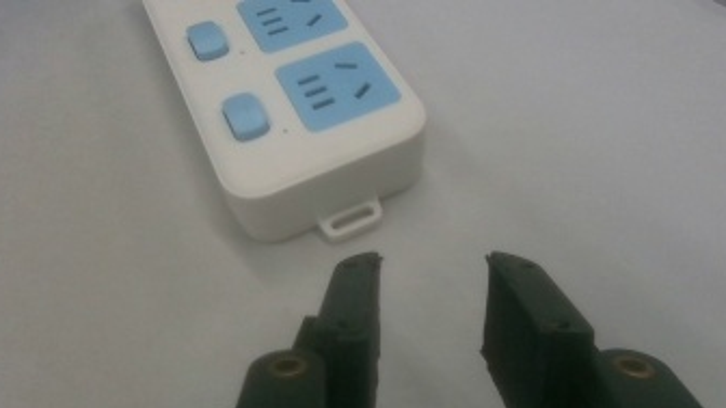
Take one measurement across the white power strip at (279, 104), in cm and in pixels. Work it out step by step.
Physical span ≈ 7.0 cm
Endpoints: (201, 138), (388, 58)
Span in the image = sqrt((388 - 201)^2 + (138 - 58)^2) = 203 px
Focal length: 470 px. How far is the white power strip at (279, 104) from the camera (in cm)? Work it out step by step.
Depth = focal length * physical span / span in the image = 470 * 7.0 / 203 = 16.2 cm
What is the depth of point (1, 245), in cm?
16.6
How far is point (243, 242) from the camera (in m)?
0.17
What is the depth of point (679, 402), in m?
0.06
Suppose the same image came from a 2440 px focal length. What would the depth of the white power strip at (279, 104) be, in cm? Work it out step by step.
Depth = focal length * physical span / span in the image = 2440 * 7.0 / 203 = 84.1 cm
